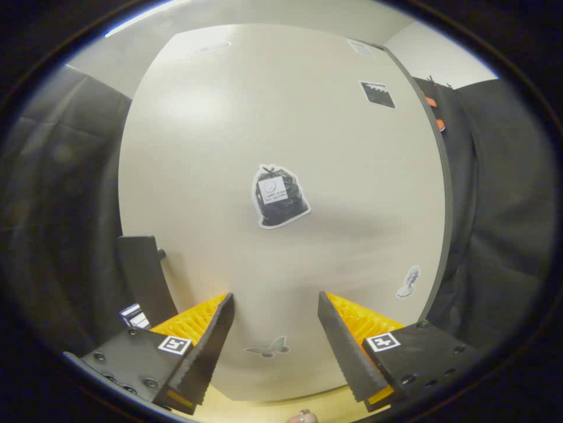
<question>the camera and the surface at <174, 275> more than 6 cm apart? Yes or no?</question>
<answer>Yes.</answer>
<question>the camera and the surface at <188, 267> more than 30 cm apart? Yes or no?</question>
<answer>No.</answer>
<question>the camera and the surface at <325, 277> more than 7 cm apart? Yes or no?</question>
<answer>Yes.</answer>
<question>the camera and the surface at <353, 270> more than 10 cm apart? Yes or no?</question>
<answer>Yes.</answer>
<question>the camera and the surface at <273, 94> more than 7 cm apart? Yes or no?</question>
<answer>Yes.</answer>
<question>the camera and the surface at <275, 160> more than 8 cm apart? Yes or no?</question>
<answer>Yes.</answer>
